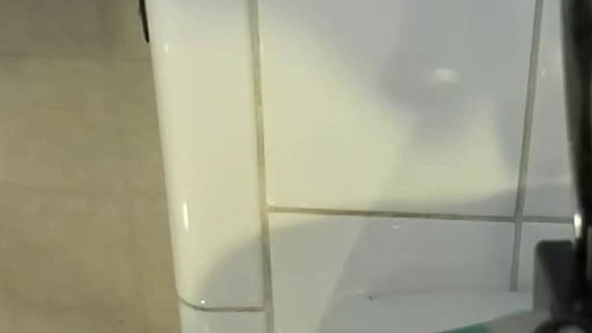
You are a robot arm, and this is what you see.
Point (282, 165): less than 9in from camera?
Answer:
no
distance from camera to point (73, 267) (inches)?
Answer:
61.3in
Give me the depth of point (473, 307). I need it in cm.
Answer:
35.7cm
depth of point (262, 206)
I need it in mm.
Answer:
352mm
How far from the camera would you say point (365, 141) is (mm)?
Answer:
332mm
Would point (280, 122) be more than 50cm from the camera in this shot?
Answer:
no
